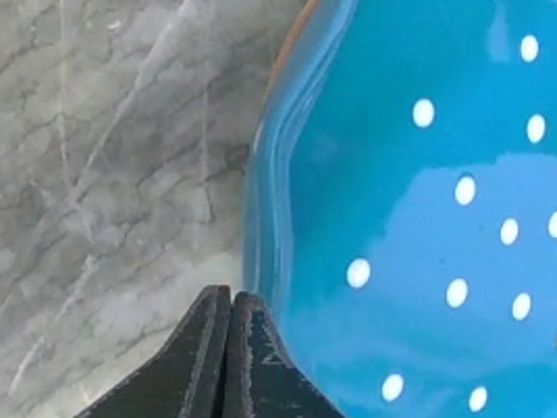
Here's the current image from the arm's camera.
Prompt: Checking: how far is the point at x=422, y=354 from my camera right now? I need it in metres. Answer in a sentence.
Response: The distance from the camera to the point at x=422, y=354 is 0.25 m.

Prompt: Between the point at x=119, y=402 and the point at x=148, y=28, what's closest to the camera? Answer in a sentence.
Response: Between the point at x=119, y=402 and the point at x=148, y=28, the lens is nearest to the point at x=119, y=402.

Prompt: Compute the depth of the point at x=487, y=138 in camera coordinates. I need it in metres. Answer in a sentence.
Response: The camera is separated from the point at x=487, y=138 by 0.25 m.

